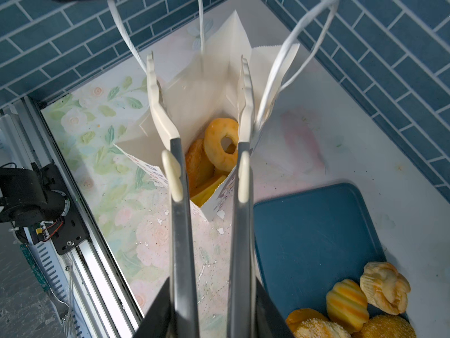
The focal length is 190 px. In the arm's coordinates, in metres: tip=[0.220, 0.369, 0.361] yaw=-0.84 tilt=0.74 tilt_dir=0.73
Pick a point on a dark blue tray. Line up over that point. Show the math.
Dark blue tray: pixel (317, 242)
Where the gripper would land: (207, 286)
Error right in the picture ≈ 0.246 m
Error up in the picture ≈ 0.005 m
Picture right, in the arm's axes = (cos(yaw), sin(yaw)) = (cos(-0.84), sin(-0.84)) = (0.667, -0.745)
Picture up, in the arm's axes = (-sin(yaw), cos(yaw)) = (0.745, 0.667)
Move = error right × picture right + error up × picture up = 0.246 × (0.667, -0.745) + 0.005 × (0.745, 0.667) = (0.168, -0.180) m
Target = tip + move = (0.220, 0.369) + (0.168, -0.180) = (0.388, 0.189) m
Length of the move = √(0.168² + (-0.180)²) = 0.246 m
Lined up before the move (within 0.02 m)? 0.246 ≥ 0.02, so no
